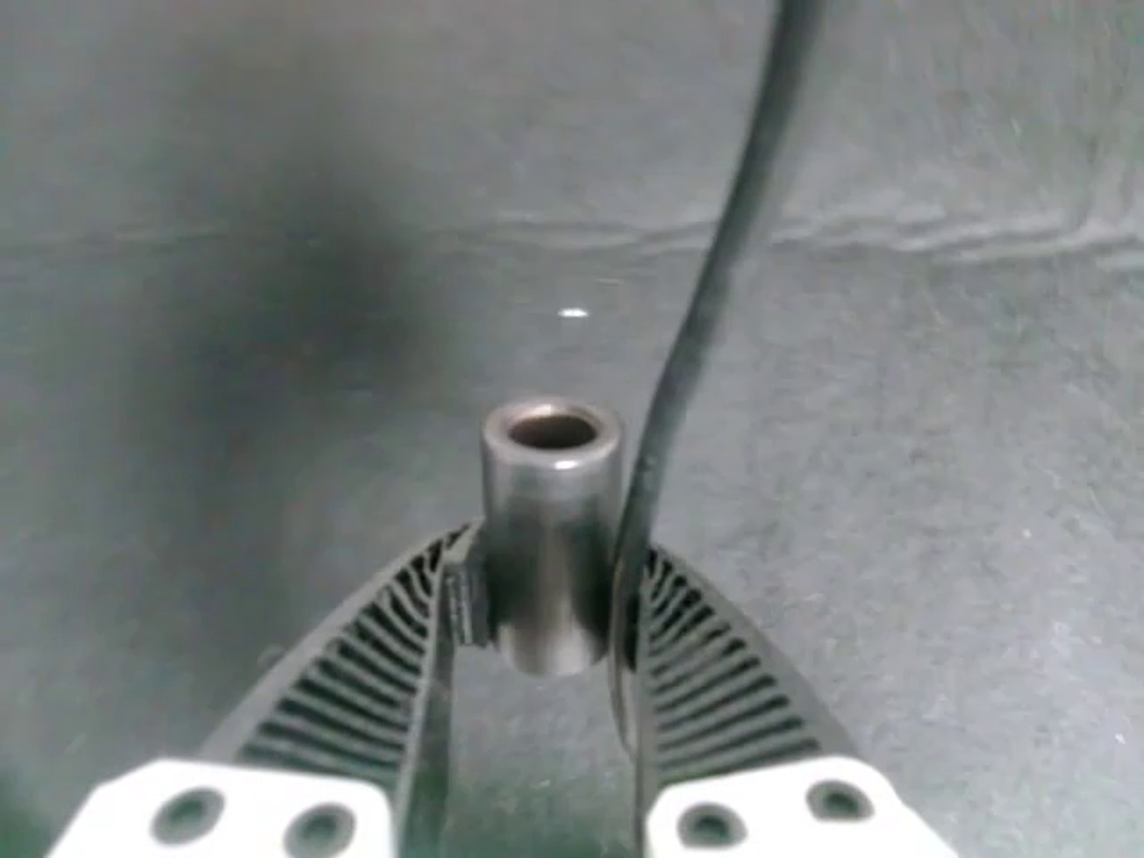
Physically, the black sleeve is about 42 mm in length.
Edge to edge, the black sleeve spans 20 mm.
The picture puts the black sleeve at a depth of 113 mm.
